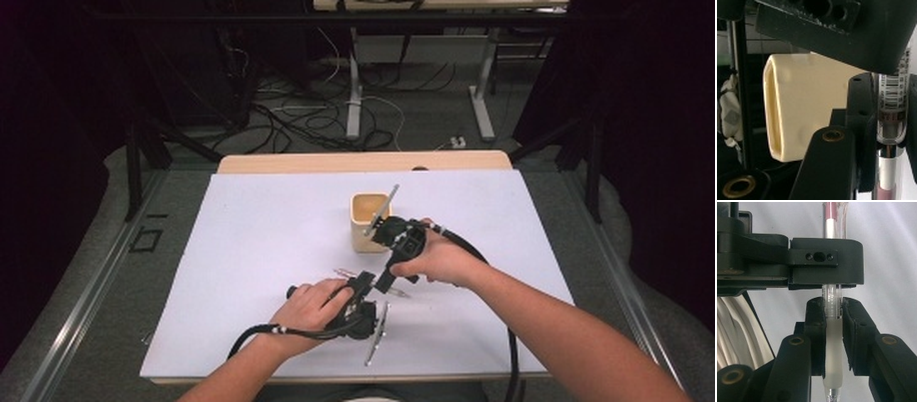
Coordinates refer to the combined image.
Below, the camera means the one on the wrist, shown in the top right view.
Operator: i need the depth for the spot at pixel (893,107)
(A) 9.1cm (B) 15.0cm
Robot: (A)
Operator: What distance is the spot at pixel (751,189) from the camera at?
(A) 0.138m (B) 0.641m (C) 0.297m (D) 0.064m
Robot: (D)
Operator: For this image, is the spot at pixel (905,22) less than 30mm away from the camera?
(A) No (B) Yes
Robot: (A)
